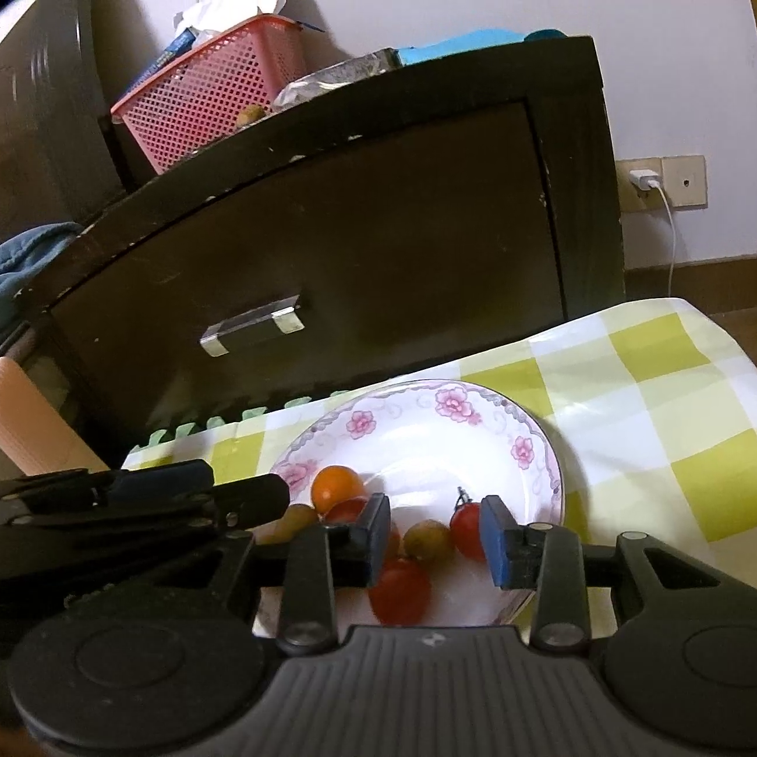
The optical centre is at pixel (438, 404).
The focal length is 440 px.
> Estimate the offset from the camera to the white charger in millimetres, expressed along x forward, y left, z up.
(532, -321, 343)
